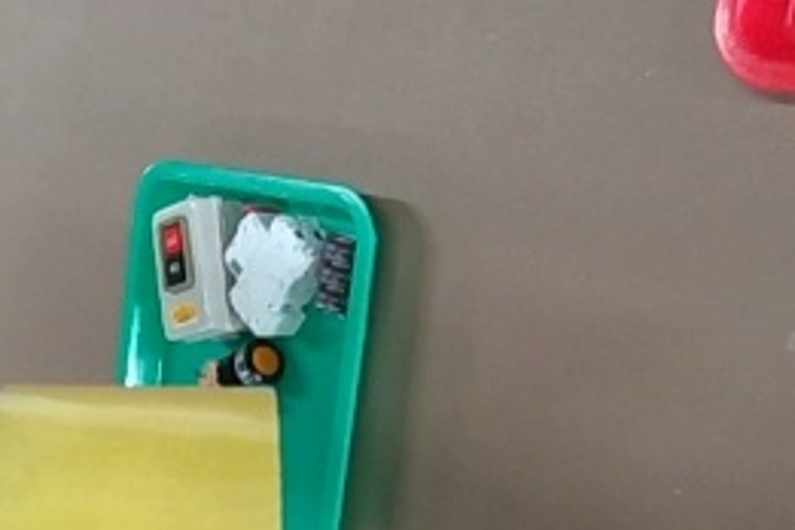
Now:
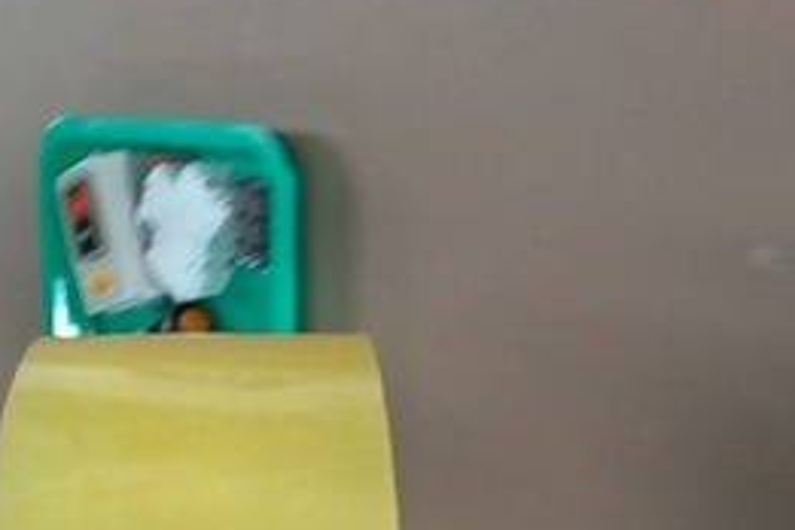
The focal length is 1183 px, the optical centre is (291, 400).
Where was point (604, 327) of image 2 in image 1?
[648, 394]
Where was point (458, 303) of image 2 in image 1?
[516, 361]
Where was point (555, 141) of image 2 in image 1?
[621, 227]
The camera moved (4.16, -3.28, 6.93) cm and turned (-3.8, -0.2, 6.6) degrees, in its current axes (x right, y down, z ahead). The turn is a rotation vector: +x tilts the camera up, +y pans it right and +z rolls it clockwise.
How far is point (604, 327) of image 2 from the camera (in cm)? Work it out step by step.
Match in image 1: (648, 394)
Lens distortion: small
Without the rotation = (648, 394) rotated by (3.8, 0.2, -6.6) degrees = (646, 274)
Shift in y = 274 − 327 = -53 px
Pixels from centre = 274 − 400 = -126 px
Depth = (focal length × move down − pixels from centre × move ahead) / shift = (1183 × (-3.28) − (-126) × 6.93) / (-53) = (-3880.24 − (-873.18)) / (-53) = -3007.06 / (-53) = 56.7 cm
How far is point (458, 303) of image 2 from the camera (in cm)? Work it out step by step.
Match in image 1: (516, 361)
Lens distortion: small
Without the rotation = (516, 361) rotated by (3.8, 0.2, -6.6) degrees = (511, 256)
Shift in x = 511 − 458 = 53 px
Pixels from centre = 511 − 291 = 220 px
Depth = (focal length × move right − pixels from centre × move ahead) / shift = (1183 × 4.16 − 220 × 6.93) / 53 = (4921.28 − 1524.6) / 53 = 3396.68 / 53 = 64.1 cm
